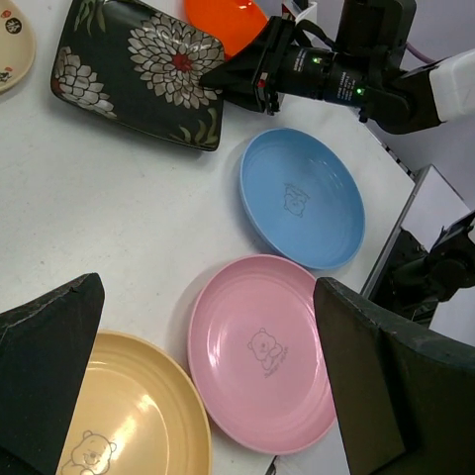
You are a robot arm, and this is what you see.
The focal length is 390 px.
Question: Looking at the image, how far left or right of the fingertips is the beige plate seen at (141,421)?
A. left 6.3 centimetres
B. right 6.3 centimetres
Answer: A. left 6.3 centimetres

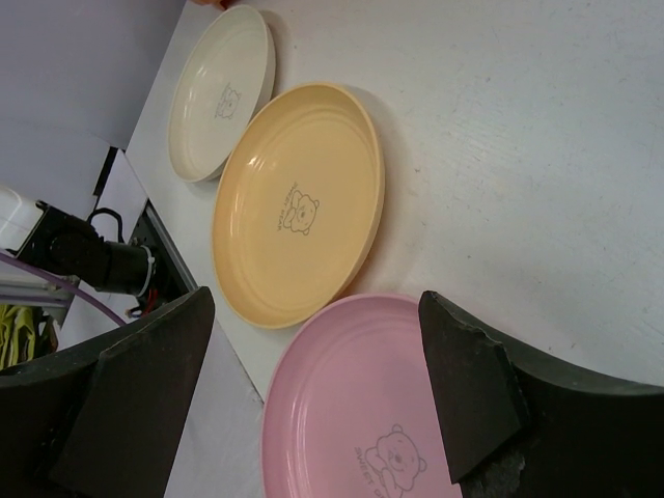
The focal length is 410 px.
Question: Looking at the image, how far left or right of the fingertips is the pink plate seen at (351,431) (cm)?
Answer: Right 1.9 centimetres

